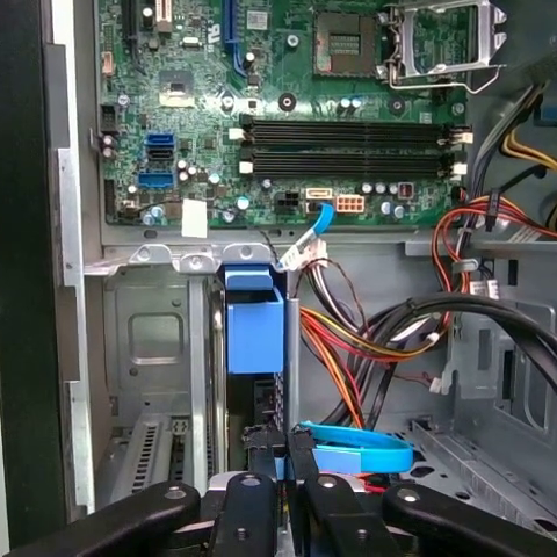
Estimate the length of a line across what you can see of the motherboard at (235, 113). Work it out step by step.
Real size: about 24.3 cm
Edge pixels: (100, 113), (463, 113)
Size in the image = 463 - 100 = 363 px
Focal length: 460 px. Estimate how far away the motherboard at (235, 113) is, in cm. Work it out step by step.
Distance = focal length * real size / size in the image = 460 * 24.3 / 363 = 30.8 cm
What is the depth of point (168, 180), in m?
0.294
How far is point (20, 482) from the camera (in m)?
0.149
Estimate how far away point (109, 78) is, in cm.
28.8
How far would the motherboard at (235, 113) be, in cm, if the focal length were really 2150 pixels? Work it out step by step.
Distance = focal length * real size / size in the image = 2150 * 24.3 / 363 = 143.9 cm
